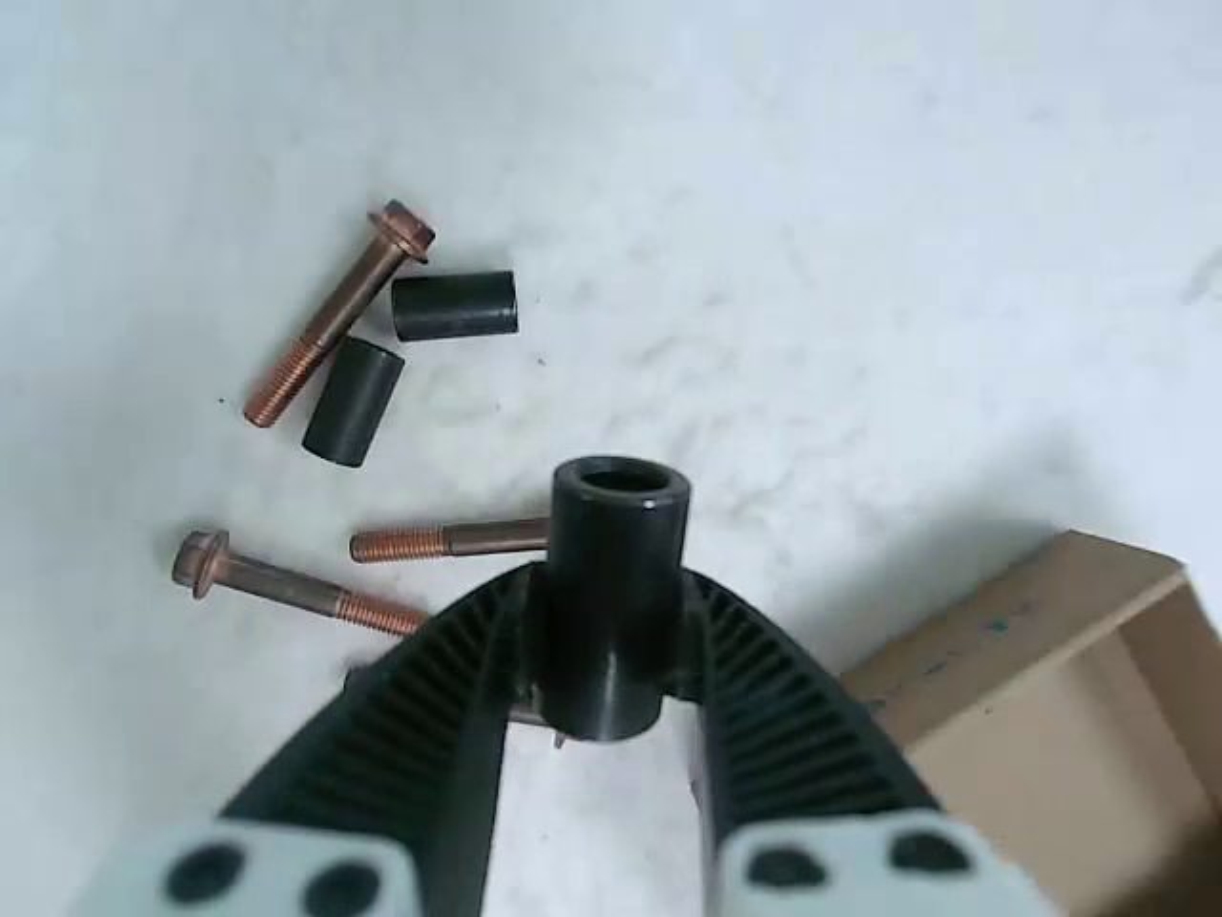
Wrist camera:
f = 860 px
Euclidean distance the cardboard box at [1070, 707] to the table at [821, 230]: 178 mm
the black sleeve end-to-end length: 43 mm
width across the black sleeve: 20 mm
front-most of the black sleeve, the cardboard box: the black sleeve
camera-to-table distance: 260 mm
